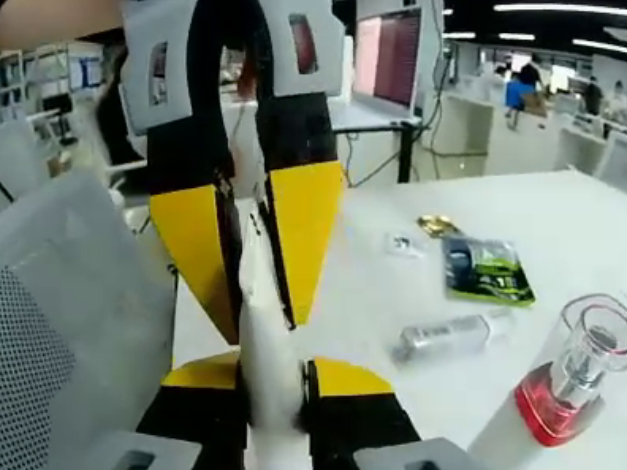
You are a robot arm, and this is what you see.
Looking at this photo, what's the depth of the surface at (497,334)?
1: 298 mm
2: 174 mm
1
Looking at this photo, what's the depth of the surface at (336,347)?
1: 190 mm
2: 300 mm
2
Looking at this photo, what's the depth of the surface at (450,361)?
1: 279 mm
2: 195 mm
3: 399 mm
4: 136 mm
1
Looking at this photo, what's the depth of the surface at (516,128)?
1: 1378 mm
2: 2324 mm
2
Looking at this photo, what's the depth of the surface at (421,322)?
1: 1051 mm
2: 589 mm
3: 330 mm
3
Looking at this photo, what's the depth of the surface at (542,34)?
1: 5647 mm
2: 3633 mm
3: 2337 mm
2
